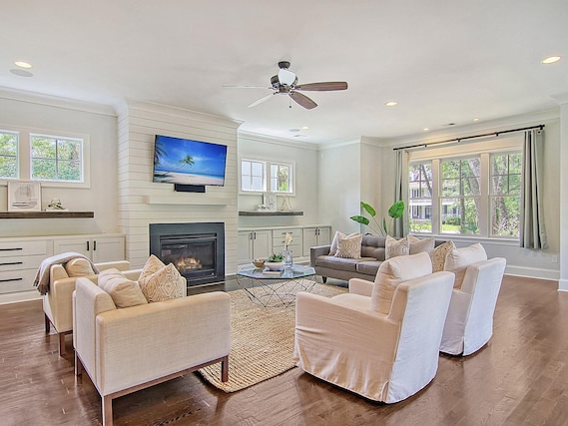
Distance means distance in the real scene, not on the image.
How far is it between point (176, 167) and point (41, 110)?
83.2 inches

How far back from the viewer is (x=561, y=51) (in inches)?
150

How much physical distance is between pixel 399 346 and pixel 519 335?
217 cm

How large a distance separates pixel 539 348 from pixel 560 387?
771 millimetres

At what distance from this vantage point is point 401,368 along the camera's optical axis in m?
2.27

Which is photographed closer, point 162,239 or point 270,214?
point 162,239

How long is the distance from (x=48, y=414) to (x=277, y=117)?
5364 millimetres

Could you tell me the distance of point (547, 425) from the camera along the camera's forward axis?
6.90 feet

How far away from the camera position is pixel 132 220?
5335mm

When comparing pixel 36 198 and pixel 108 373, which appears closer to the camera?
pixel 108 373

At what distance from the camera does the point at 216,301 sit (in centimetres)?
240

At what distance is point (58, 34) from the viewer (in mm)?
3265

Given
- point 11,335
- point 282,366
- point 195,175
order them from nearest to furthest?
1. point 282,366
2. point 11,335
3. point 195,175

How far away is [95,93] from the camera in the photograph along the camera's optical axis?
4.95 metres

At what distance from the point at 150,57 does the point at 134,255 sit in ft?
9.91

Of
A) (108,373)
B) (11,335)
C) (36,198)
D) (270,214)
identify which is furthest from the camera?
(270,214)

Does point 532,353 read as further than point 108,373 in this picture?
Yes

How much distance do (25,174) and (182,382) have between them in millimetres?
4287

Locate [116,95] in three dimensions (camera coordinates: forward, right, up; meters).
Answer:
(5.02, -2.51, 1.76)

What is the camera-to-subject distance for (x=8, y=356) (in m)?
2.98

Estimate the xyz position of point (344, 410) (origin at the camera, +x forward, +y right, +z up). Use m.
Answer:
(2.22, 0.39, -1.28)

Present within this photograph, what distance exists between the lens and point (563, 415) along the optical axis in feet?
7.24

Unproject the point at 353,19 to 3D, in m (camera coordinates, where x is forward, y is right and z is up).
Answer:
(3.06, 0.62, 1.73)
